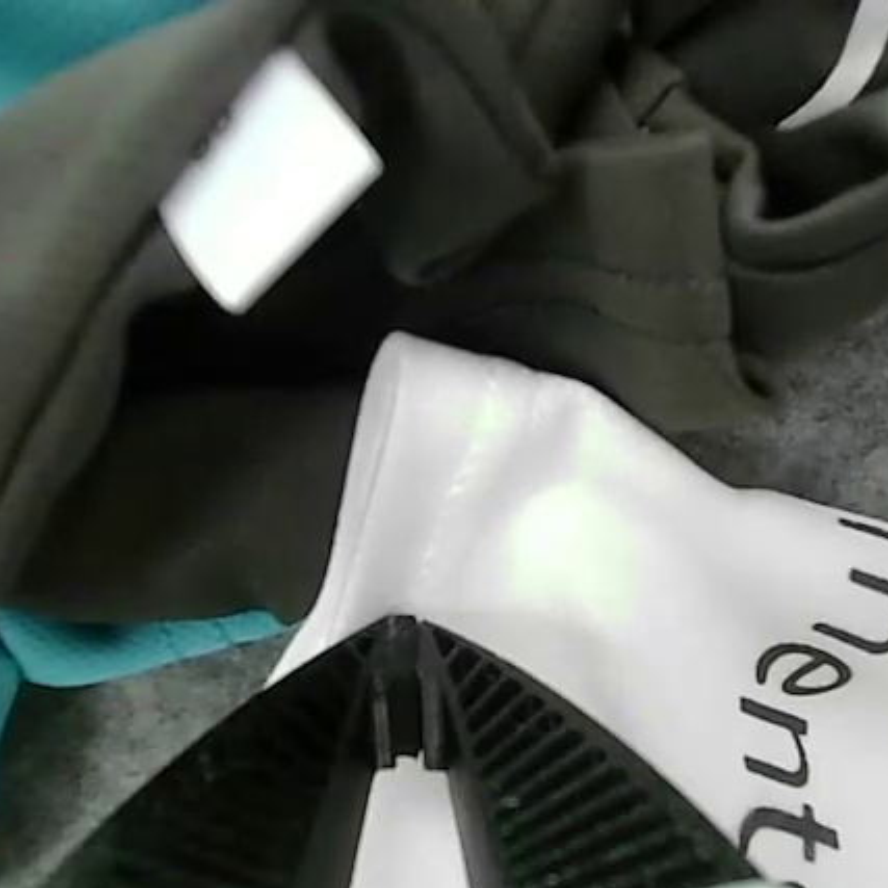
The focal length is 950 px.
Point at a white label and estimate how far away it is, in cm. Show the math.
Location: (265, 177)
Opposite edges: (183, 260), (337, 103)
Size in the image = sqrt((337 - 183)^2 + (260 - 103)^2) = 220 px
True size ≈ 1.6 cm
Depth = focal length * true size / size in the image = 950 * 1.6 / 220 = 6.9 cm
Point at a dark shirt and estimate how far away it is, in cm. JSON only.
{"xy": [25, 312], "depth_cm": 7.0}
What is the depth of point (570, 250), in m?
0.101
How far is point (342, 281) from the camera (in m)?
0.109
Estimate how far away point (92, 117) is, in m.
0.071
